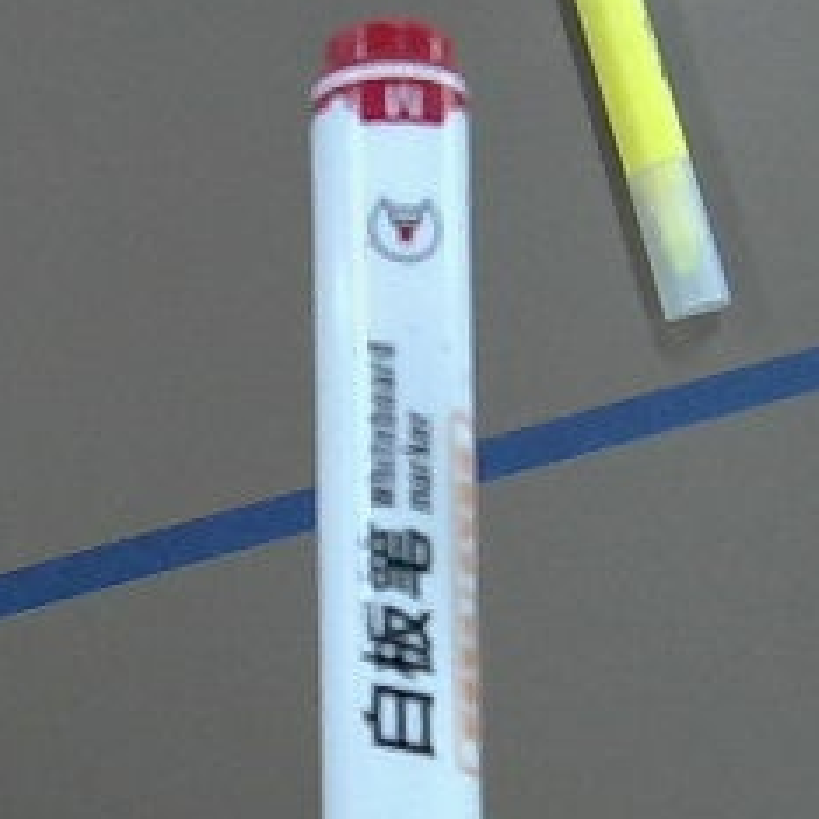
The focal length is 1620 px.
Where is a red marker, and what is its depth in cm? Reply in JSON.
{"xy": [393, 393], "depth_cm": 14.5}
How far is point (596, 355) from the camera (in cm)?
38.3
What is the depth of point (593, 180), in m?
0.387
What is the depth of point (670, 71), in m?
0.390
